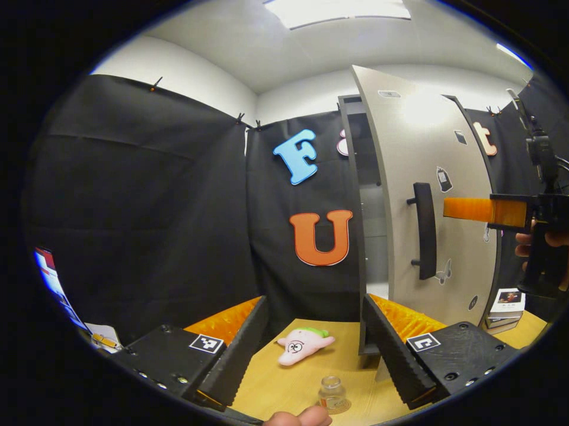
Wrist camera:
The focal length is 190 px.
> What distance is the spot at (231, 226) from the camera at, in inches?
35.4 inches
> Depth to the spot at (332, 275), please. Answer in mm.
784 millimetres
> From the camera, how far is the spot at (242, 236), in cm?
93.8 centimetres
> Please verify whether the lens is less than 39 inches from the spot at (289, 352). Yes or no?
Yes
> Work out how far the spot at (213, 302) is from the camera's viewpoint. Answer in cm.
72.9 centimetres
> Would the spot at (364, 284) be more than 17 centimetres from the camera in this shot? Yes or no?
Yes
